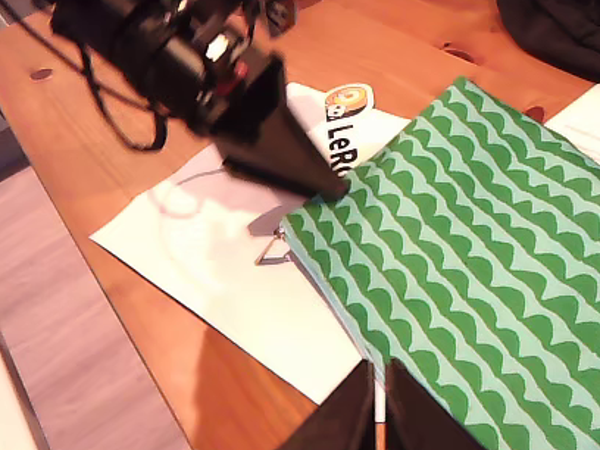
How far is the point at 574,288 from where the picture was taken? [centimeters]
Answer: 28.3
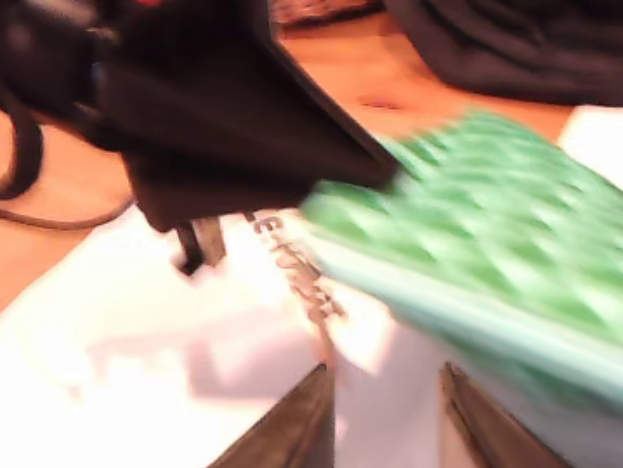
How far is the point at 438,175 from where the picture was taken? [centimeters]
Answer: 22.9
